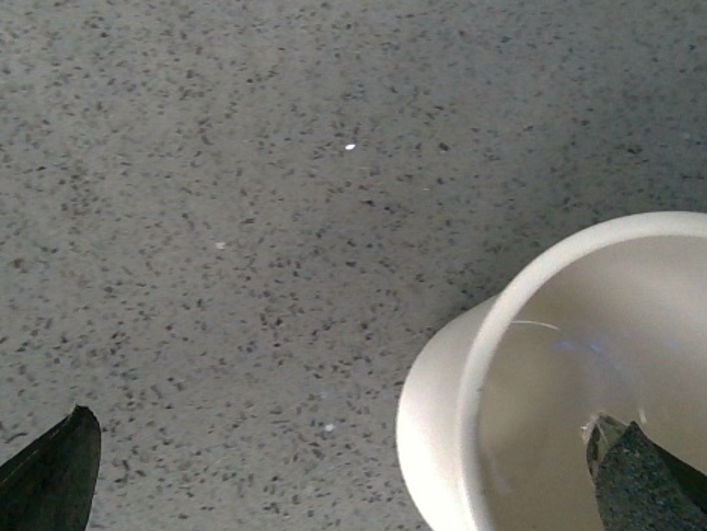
Right now, the white mug is 11.5 centimeters from the gripper tips.
